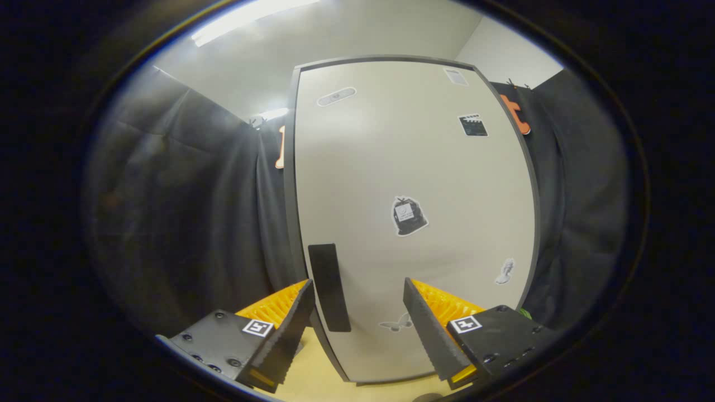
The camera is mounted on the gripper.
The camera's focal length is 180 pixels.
(1) what depth is the surface at [441, 168] at
Solution: 0.198 m
(2) I'm trying to tell which is farther from the camera, the surface at [258, 325] or the surface at [446, 183].
Solution: the surface at [446, 183]
(3) How far would I have to move to get from the surface at [441, 168] to the surface at [482, 245] in a straight line?
Solution: 0.122 m
(4) Which is further off, the surface at [482, 245] or the surface at [258, 239]?
Solution: the surface at [258, 239]
(5) 0.03 m: is the surface at [456, 326] farther than that from the camera? True or false?
Solution: true
(6) Tell me the distance between the surface at [258, 239] and the surface at [258, 325].
Solution: 0.838 m
(7) please estimate depth for the surface at [362, 271]
Solution: 0.201 m
